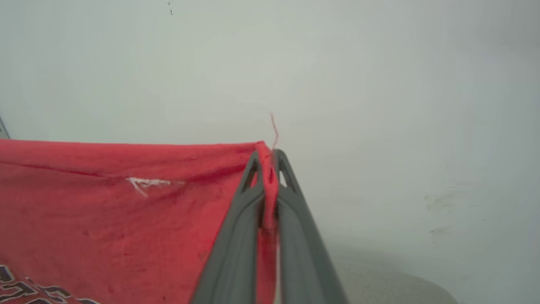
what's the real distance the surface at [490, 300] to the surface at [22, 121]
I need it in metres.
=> Approx. 1.566 m.
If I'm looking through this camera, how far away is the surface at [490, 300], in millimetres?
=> Approx. 654 mm.
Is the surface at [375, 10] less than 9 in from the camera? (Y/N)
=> N.
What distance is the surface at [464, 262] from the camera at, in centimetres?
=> Approx. 61.9 cm.
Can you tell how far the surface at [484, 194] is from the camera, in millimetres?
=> Approx. 532 mm.
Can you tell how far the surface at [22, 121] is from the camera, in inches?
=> Approx. 29.9 in.
